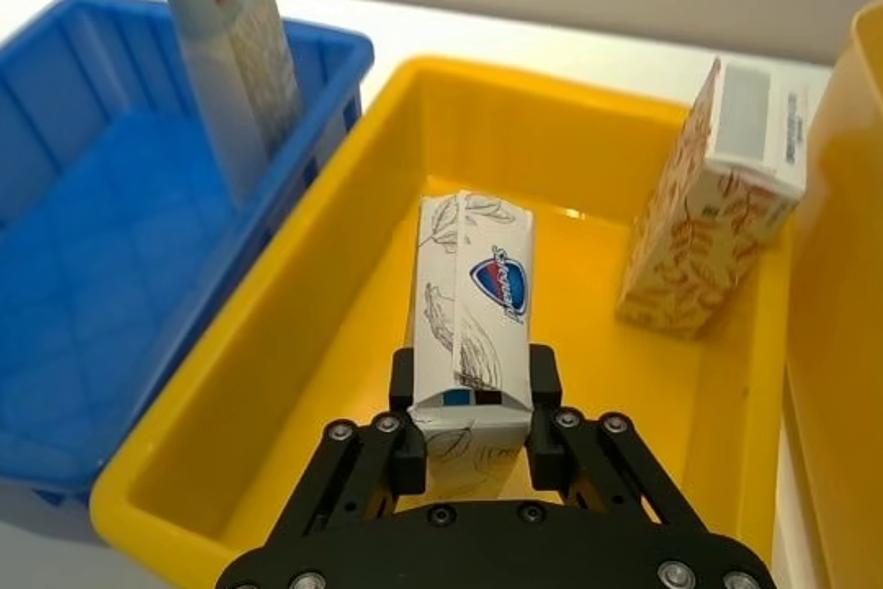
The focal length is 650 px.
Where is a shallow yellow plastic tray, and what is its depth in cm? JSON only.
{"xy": [231, 427], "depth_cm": 21.3}
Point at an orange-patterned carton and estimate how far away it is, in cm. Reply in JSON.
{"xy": [710, 210], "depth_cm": 21.7}
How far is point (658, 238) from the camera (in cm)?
23.8
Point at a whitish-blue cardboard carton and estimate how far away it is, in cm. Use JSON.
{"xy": [475, 326], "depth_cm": 15.1}
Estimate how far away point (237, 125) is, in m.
0.240
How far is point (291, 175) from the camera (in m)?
0.247
